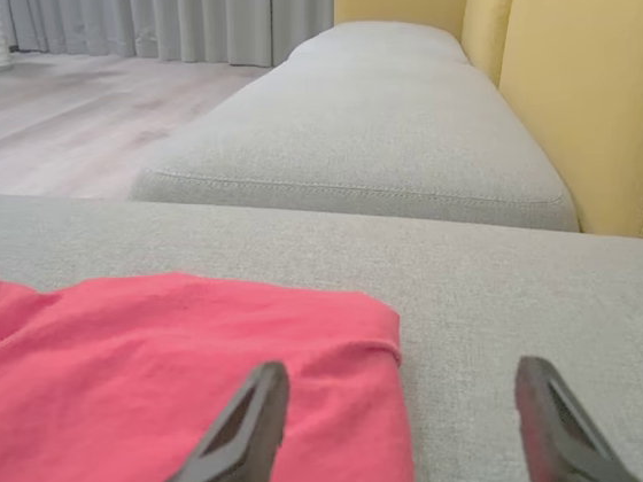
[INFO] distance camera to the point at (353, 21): 9.4 ft
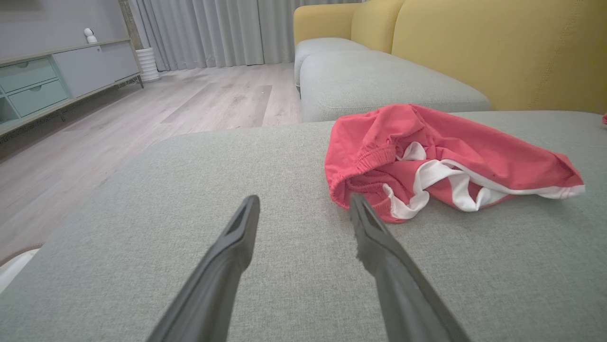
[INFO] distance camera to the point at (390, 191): 0.8 ft
